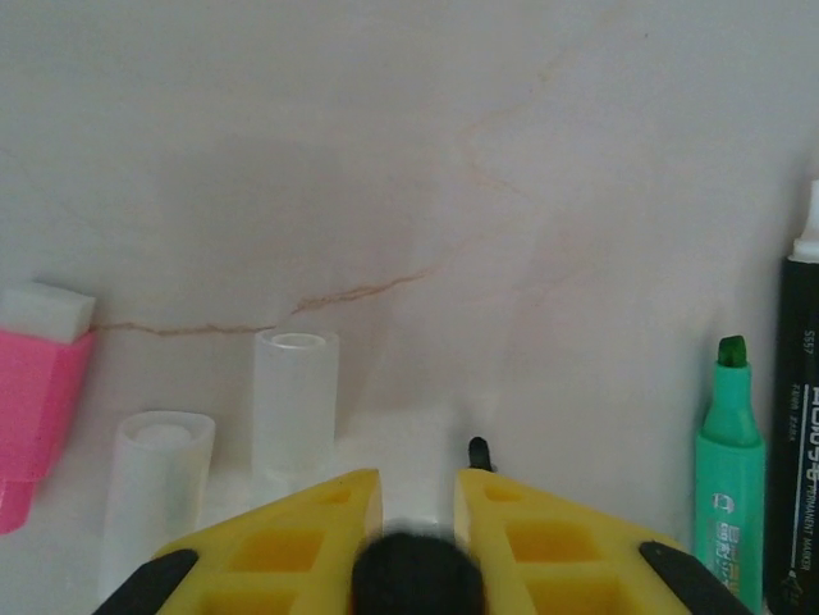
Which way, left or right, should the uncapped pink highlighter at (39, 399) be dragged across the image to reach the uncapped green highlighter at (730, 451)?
right
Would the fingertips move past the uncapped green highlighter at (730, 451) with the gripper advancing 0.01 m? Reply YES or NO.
NO
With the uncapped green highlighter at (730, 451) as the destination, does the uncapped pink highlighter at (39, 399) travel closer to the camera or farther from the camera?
farther
